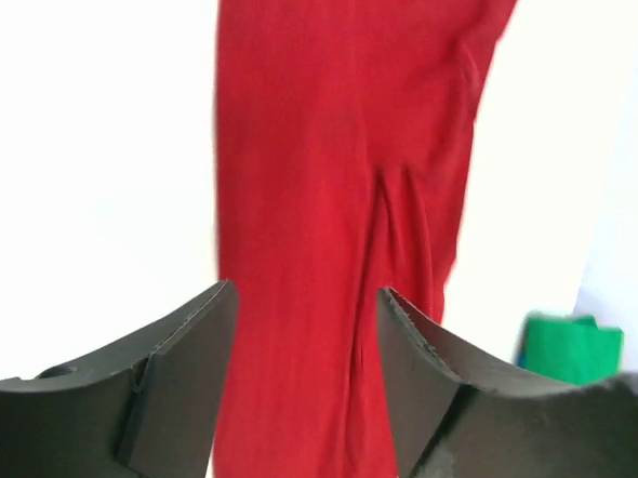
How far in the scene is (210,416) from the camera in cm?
11.8

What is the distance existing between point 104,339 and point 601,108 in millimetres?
603

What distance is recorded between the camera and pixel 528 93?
0.415 meters

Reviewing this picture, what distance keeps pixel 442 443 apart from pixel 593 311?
74.5 centimetres

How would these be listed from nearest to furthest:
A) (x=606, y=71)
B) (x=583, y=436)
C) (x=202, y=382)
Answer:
(x=583, y=436), (x=202, y=382), (x=606, y=71)

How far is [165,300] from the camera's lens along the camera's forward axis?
9.58 inches

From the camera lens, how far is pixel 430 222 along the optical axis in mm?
352

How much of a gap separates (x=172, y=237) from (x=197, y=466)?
15.4 centimetres

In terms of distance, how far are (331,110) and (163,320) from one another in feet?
0.627

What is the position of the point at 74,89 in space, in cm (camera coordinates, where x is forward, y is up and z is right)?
(19.2, 6.8, -11.1)

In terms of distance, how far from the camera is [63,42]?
0.606ft

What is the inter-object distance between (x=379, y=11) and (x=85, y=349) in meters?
0.262

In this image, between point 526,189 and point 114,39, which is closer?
point 114,39

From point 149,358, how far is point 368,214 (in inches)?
9.25

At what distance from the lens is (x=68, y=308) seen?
8.42 inches

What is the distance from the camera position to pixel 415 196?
0.319 meters

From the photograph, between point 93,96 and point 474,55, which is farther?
point 474,55

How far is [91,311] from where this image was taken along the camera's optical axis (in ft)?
0.725

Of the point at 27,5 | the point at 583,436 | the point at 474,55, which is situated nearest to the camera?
the point at 583,436

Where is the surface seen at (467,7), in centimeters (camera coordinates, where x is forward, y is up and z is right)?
(31.0, 17.0, 10.9)

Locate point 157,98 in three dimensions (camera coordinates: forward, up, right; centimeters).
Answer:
(21.4, 7.1, -8.1)

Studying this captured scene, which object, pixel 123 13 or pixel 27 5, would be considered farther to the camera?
pixel 123 13

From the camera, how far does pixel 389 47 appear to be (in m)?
0.277
